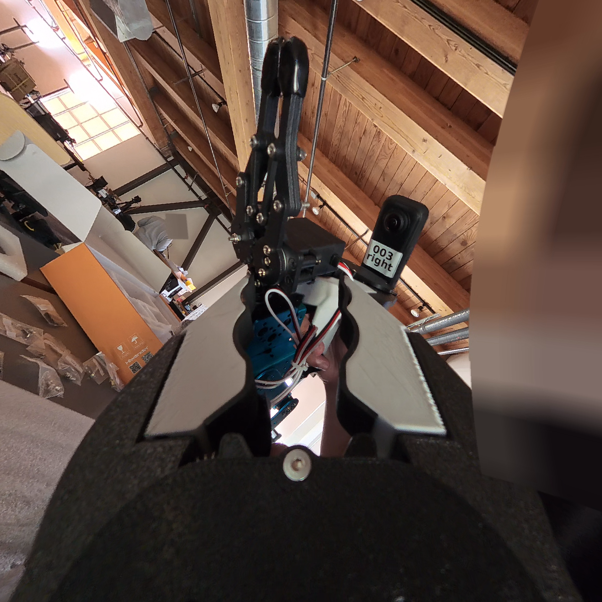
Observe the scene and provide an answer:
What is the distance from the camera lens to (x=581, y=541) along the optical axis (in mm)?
195

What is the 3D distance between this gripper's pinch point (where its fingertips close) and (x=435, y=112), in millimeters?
2419

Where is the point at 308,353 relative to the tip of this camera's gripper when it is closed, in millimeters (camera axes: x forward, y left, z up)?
(14, -5, -49)

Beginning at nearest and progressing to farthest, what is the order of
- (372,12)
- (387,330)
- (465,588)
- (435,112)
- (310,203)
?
(465,588)
(387,330)
(372,12)
(435,112)
(310,203)

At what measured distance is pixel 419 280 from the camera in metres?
2.86

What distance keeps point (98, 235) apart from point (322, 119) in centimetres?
290.4

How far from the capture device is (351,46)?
200.2 centimetres

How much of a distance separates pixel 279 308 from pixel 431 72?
8.340ft

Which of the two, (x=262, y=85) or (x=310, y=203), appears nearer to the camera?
(x=262, y=85)

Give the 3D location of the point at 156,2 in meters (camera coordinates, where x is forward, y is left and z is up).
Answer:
(3.798, 2.171, 4.482)

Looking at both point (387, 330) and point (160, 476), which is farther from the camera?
point (387, 330)

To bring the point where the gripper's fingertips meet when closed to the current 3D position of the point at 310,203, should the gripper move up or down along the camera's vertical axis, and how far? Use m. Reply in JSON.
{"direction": "up", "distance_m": 1.572}

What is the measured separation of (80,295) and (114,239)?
1.561ft

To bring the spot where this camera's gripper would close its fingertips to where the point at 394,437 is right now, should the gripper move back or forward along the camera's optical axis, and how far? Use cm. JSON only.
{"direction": "back", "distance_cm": 9.0}

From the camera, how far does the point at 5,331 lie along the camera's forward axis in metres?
0.29

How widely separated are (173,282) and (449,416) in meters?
5.24

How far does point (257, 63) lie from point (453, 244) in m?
2.46

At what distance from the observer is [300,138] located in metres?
3.29

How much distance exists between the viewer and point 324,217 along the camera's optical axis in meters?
4.14

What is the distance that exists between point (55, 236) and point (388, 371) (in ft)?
15.89

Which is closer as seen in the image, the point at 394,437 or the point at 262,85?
the point at 394,437

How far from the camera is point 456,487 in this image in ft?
0.17

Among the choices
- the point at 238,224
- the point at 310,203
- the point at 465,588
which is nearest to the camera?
the point at 465,588

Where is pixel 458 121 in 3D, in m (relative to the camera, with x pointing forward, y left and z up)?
(1.858, -1.157, 1.323)

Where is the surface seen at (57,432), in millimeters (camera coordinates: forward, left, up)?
(259, 250, -135)

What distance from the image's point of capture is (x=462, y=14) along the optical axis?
136.2cm

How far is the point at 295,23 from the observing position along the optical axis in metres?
2.05
